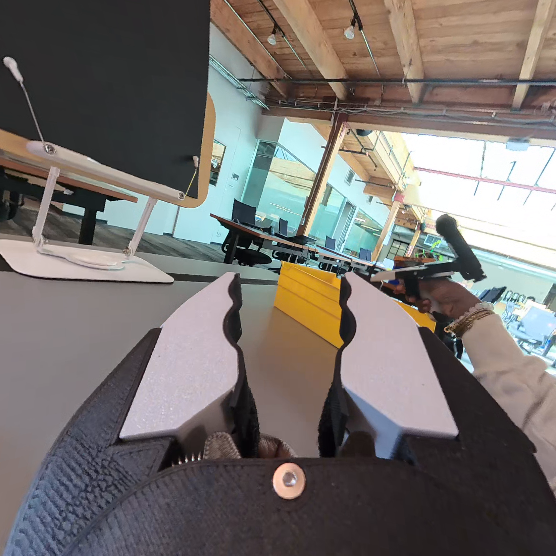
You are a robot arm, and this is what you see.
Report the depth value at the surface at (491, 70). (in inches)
131.0 inches.
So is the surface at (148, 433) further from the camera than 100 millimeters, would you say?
Nope.
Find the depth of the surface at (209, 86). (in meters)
4.884 meters.
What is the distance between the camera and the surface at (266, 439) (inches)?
8.4 inches.
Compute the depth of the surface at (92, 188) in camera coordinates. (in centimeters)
150.0 centimeters.
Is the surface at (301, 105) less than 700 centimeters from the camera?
Yep.
